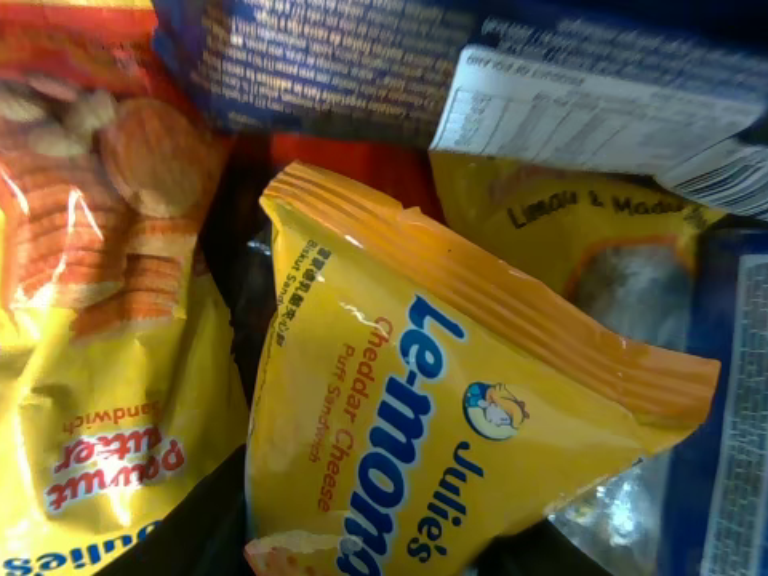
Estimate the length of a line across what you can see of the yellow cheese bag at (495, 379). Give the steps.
Physical size: about 5.7 cm
Edge pixels: (260, 367), (713, 392)
Size in the image = sqrt((713 - 260)^2 + (392 - 367)^2) = 454 px
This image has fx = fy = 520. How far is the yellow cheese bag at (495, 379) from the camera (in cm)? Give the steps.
Distance = focal length * physical size / size in the image = 520 * 5.7 / 454 = 6.5 cm
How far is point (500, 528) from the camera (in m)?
0.06
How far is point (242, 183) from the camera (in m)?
0.10
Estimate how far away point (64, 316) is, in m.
0.07
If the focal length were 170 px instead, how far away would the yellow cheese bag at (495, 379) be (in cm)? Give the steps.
Distance = focal length * physical size / size in the image = 170 * 5.7 / 454 = 2.1 cm
